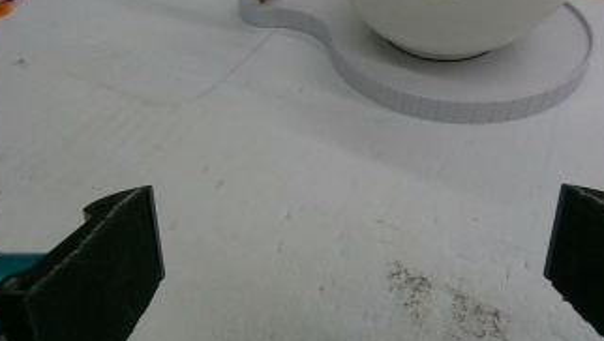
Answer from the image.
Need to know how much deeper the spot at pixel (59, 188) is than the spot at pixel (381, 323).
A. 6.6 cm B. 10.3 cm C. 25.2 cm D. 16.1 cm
A
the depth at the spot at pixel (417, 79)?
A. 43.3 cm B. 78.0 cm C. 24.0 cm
C
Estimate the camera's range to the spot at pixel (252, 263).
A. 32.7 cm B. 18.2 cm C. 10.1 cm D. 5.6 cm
B
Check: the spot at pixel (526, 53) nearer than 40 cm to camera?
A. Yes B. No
A
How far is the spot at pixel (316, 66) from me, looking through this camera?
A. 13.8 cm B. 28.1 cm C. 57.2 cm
B
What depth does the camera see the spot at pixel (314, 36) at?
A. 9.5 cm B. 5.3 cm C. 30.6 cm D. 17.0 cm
C
